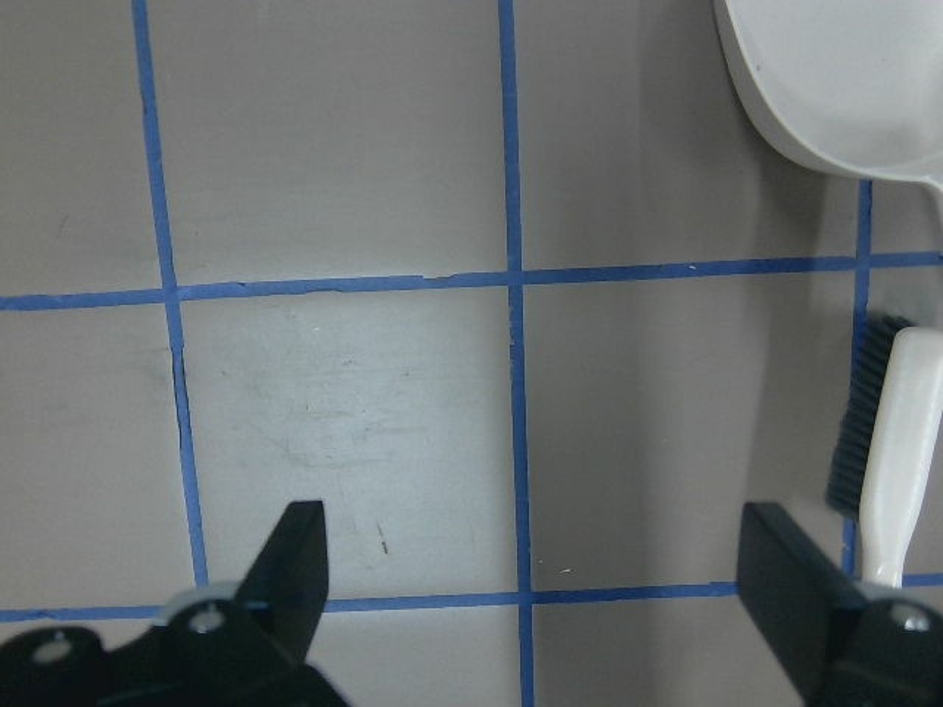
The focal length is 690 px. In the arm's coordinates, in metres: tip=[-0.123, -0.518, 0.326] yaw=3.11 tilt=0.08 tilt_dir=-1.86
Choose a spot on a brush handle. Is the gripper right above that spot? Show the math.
Brush handle: pixel (911, 394)
Where the gripper would land: (502, 345)
Offset right in the image ≈ 0.253 m
Offset up in the image ≈ -0.026 m
Image right, in the arm's axes = (cos(yaw), sin(yaw)) = (cos(3.11), sin(3.11)) = (-1.000, 0.032)
Image up, in the arm's axes = (-sin(yaw), cos(yaw)) = (-0.032, -1.000)
Move = offset right · image right + offset up · image up = 0.253 · (-1.000, 0.032) + (-0.026) · (-0.032, -1.000) = (-0.252, 0.034) m
New position = tip + move = (-0.123, -0.518) + (-0.252, 0.034) = (-0.375, -0.484) m
Length of the move = √((-0.252)² + 0.034²) = 0.254 m
Lined up (within 0.02 m)? 0.254 ≥ 0.02, so no
